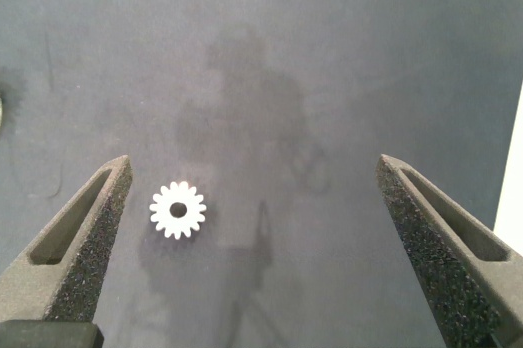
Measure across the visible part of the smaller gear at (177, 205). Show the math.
True span ≈ 4.9 cm
Opposite edges: (177, 184), (177, 239)
Span in the image = 239 - 184 = 55 px
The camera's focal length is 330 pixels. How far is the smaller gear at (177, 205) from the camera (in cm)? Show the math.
Depth = focal length × true span / span in the image = 330 × 4.9 / 55 = 29.4 cm
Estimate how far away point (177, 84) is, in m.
0.329
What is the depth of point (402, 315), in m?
0.344
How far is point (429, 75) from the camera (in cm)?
36.5
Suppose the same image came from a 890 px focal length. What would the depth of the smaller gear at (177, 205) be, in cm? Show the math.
Depth = focal length × true span / span in the image = 890 × 4.9 / 55 = 79.3 cm
